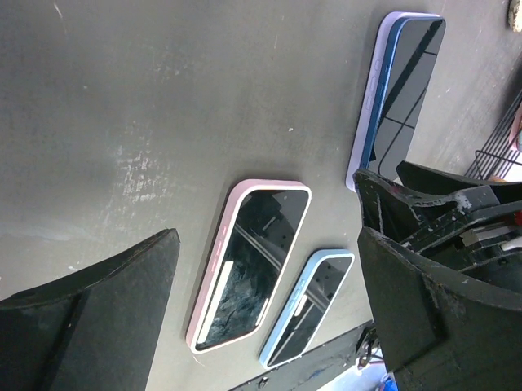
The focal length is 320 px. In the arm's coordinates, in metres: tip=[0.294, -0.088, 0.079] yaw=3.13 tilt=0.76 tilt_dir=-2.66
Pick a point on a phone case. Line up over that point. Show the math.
Phone case: pixel (247, 186)
Spot straight below the gripper: (197, 185)
Offset right in the image: about 0.030 m
Offset up in the image: about -0.008 m
Image right, in the arm's axes = (cos(yaw), sin(yaw)) = (cos(3.13), sin(3.13)) = (-1.000, 0.012)
Image up, in the arm's axes = (-sin(yaw), cos(yaw)) = (-0.012, -1.000)
Move = offset right * image right + offset up * image up = 0.030 * (-1.000, 0.012) + (-0.008) * (-0.012, -1.000) = (-0.030, 0.008) m
Goal = tip + move = (0.294, -0.088) + (-0.030, 0.008) = (0.264, -0.080) m
Distance to move = sqrt((-0.030)^2 + 0.008^2) = 0.031 m
Already lined up (within 0.02 m)? 0.031 >= 0.02, so no
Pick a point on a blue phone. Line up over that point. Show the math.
Blue phone: pixel (325, 272)
Spot straight below the gripper: (197, 185)
Offset right in the image: about 0.127 m
Offset up in the image: about -0.147 m
Image right, in the arm's axes = (cos(yaw), sin(yaw)) = (cos(3.13), sin(3.13)) = (-1.000, 0.012)
Image up, in the arm's axes = (-sin(yaw), cos(yaw)) = (-0.012, -1.000)
Move = offset right * image right + offset up * image up = 0.127 * (-1.000, 0.012) + (-0.147) * (-0.012, -1.000) = (-0.125, 0.149) m
Goal = tip + move = (0.294, -0.088) + (-0.125, 0.149) = (0.169, 0.061) m
Distance to move = sqrt((-0.125)^2 + 0.149^2) = 0.194 m
Already lined up (within 0.02 m)? 0.194 >= 0.02, so no
